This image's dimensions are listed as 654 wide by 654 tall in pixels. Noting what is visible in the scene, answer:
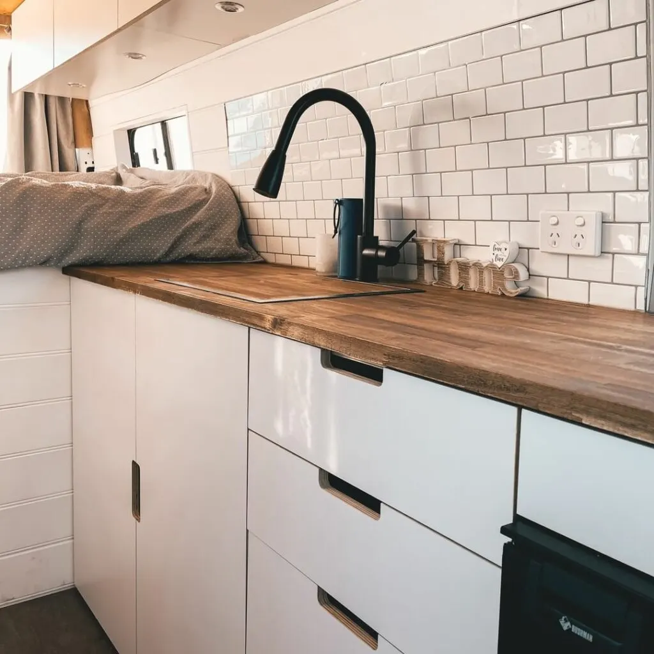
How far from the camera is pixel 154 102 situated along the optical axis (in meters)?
2.93

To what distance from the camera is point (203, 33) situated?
85.3 inches

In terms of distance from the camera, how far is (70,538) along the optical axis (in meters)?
2.11

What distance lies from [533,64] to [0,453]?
1780 millimetres

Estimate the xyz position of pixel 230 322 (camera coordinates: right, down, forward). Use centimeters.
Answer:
(-18, -1, 123)

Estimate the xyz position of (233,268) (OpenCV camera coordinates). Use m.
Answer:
(-0.30, -0.19, 2.10)

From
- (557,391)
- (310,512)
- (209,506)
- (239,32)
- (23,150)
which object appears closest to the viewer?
(557,391)

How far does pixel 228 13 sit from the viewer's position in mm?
1933

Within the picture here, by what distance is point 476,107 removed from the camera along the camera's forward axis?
4.89 feet

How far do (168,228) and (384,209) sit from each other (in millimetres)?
774

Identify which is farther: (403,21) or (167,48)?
(167,48)

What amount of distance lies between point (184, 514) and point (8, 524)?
0.88 meters

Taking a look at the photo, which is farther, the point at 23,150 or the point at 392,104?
the point at 23,150

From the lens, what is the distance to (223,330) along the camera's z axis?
49.4 inches

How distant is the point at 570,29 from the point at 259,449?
1.01 meters

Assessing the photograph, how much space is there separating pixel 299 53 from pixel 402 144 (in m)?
0.54

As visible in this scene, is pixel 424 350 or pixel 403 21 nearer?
pixel 424 350

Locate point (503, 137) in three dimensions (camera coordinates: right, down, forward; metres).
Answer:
(0.39, -0.42, 1.45)

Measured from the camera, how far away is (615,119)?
4.05 ft

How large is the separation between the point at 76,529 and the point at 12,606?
0.93 ft

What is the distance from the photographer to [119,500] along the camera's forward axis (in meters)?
1.77

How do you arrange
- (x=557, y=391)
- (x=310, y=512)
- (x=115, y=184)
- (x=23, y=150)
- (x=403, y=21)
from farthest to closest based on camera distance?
(x=23, y=150) > (x=115, y=184) > (x=403, y=21) > (x=310, y=512) > (x=557, y=391)

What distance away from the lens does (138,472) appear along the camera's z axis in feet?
5.47
